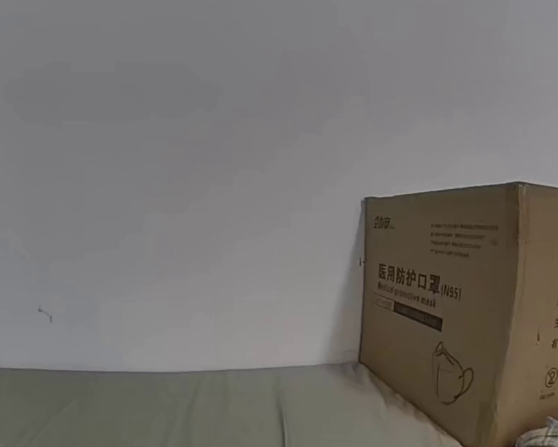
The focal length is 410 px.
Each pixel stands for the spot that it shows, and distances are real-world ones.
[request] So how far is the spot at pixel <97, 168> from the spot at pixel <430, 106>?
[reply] The spot at pixel <97, 168> and the spot at pixel <430, 106> sit about 103.4 cm from each other.
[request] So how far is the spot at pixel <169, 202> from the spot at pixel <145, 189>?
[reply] The spot at pixel <169, 202> and the spot at pixel <145, 189> sit about 7.4 cm from each other.
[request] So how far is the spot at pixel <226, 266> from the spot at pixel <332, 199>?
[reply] The spot at pixel <226, 266> and the spot at pixel <332, 199> sit about 36.3 cm from each other.
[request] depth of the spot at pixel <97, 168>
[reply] In camera coordinates, the spot at pixel <97, 168> has a depth of 100.7 cm.
